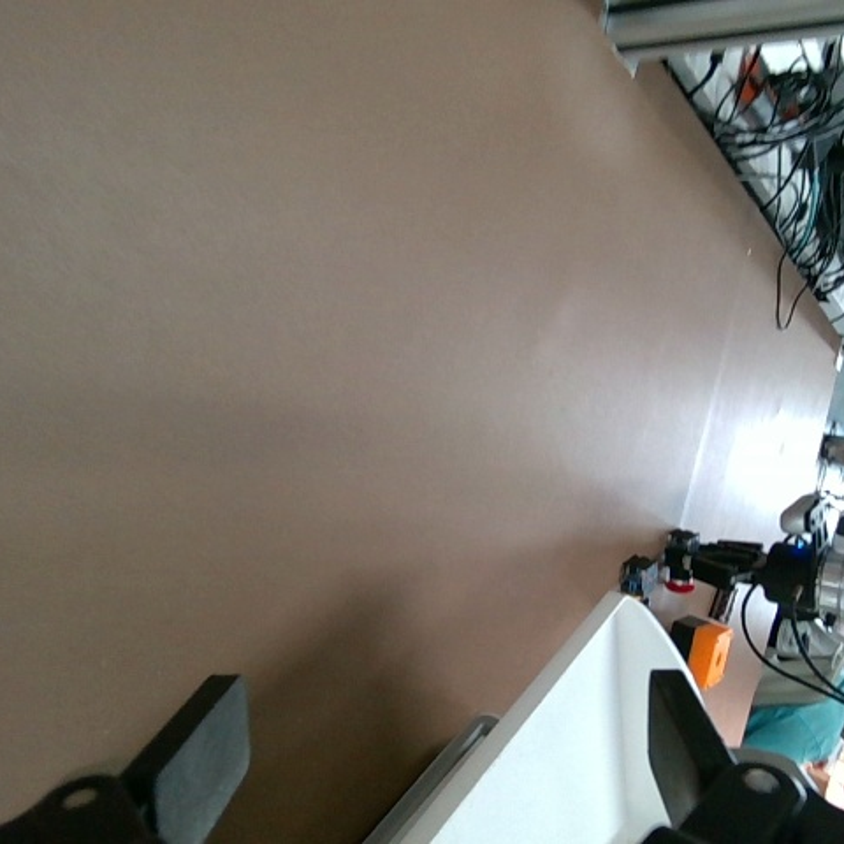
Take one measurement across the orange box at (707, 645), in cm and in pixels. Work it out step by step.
Physical size ≈ 9.4 cm
Opposite edges: (691, 616), (723, 673)
Size in pixels = √((723 − 691)² + (673 − 616)²) = 65 px
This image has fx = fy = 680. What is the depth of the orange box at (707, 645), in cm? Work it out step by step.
Depth = focal length × physical size / size in pixels = 680 × 9.4 / 65 = 98.3 cm
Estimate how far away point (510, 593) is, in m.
0.602
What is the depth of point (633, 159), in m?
0.622
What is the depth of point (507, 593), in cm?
59.6
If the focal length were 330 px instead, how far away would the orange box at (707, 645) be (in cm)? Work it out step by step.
Depth = focal length × physical size / size in pixels = 330 × 9.4 / 65 = 47.7 cm
